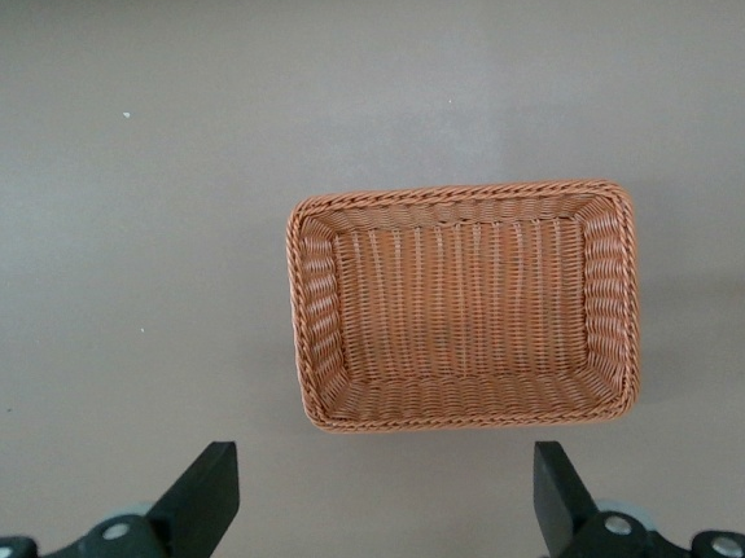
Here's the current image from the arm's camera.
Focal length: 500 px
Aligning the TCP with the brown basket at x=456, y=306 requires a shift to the right.
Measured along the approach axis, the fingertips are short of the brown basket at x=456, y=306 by 39.0 cm.
